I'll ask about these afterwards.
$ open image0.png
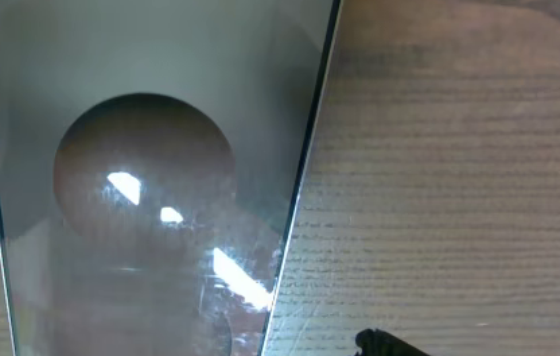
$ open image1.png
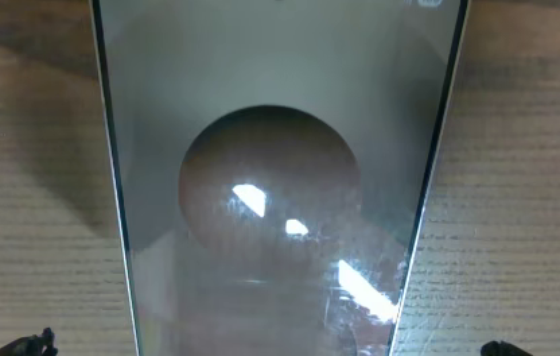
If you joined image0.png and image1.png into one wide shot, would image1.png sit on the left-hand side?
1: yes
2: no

1

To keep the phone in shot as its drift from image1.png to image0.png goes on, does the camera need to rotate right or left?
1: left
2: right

1

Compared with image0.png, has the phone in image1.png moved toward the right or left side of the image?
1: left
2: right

2

